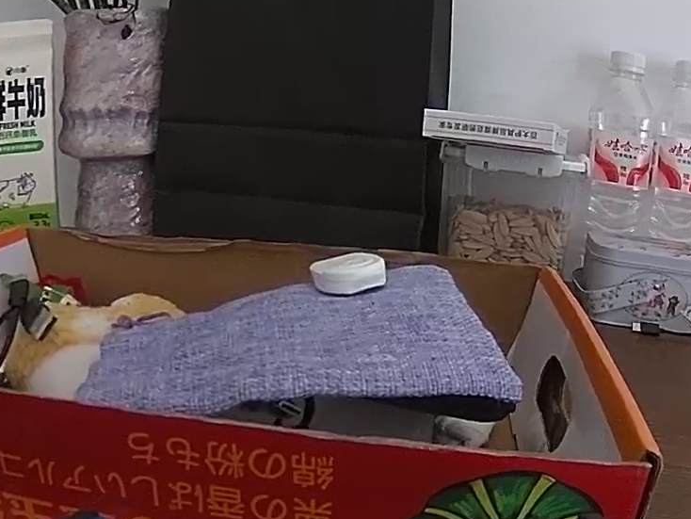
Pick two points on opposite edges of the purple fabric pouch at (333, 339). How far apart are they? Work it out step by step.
Physical size ≈ 14.4 cm
Opposite edges: (104, 340), (493, 339)
Size in the image = sqrt((493 - 104)^2 + (340 - 339)^2) = 389 px
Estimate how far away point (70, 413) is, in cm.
19.0
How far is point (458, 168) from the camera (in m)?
0.543
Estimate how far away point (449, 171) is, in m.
0.553
